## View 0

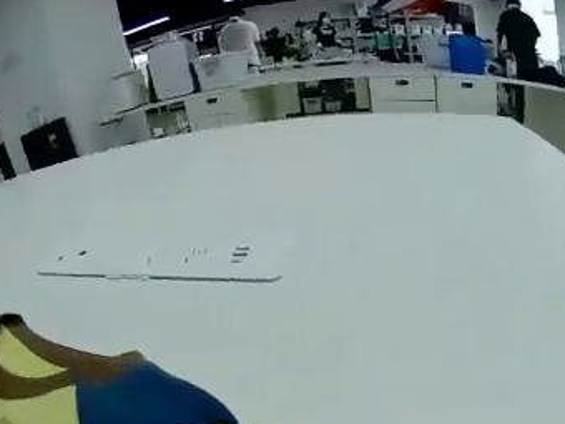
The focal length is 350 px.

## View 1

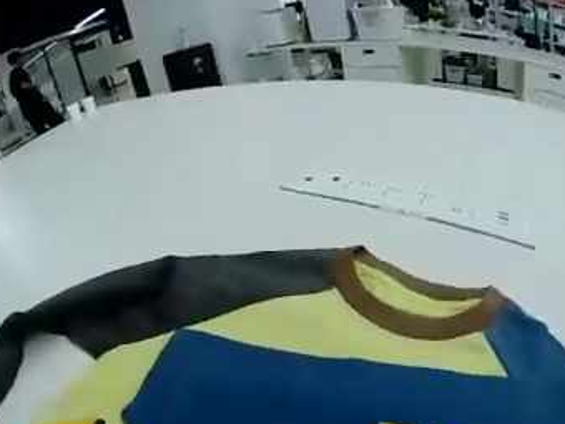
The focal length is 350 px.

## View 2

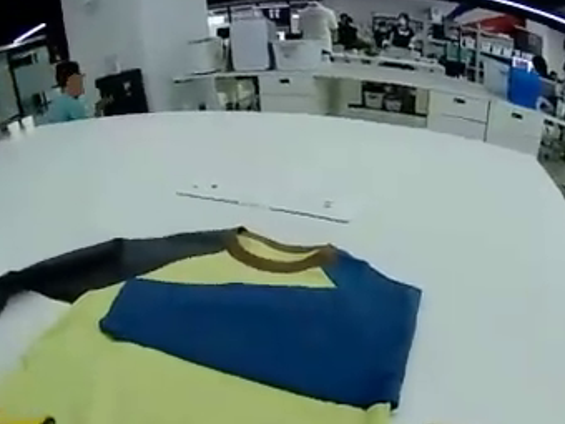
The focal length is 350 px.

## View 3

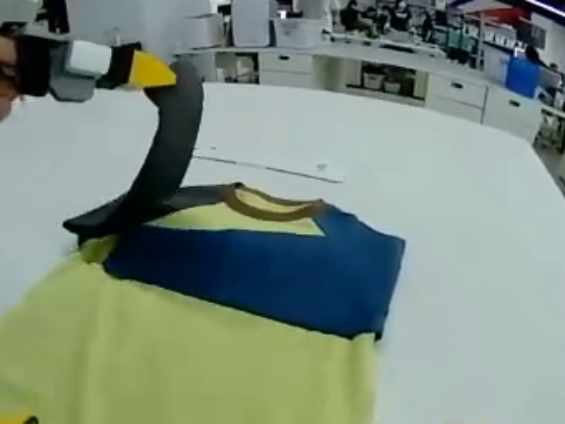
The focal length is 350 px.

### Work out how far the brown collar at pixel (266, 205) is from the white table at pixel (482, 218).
32.0 cm

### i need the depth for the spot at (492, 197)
52.3 cm

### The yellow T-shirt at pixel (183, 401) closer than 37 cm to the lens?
Yes

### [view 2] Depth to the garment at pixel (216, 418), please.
23.0 cm

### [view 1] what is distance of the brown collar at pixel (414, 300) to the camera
24.1 cm

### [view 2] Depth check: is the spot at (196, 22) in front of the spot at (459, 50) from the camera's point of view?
Yes

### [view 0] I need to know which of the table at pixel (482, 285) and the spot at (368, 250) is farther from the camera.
The spot at (368, 250)

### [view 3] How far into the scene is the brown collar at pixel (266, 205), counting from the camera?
45.1 cm

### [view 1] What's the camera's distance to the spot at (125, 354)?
22.5 cm

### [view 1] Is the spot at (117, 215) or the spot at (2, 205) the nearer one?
The spot at (117, 215)

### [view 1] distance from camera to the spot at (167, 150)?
64.7 cm

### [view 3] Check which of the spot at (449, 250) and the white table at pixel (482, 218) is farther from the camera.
The white table at pixel (482, 218)

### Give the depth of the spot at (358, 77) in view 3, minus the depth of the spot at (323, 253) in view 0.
409.3 cm

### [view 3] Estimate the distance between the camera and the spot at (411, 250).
38.9 cm

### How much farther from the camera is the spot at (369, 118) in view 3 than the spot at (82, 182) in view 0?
13.8 cm

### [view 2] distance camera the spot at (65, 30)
240.8 cm

